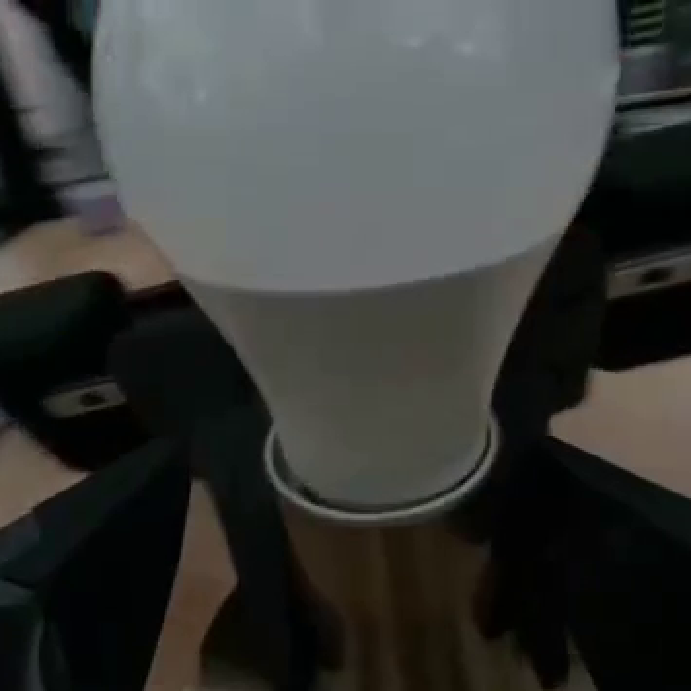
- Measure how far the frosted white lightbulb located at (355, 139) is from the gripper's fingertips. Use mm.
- Close to 64 millimetres.
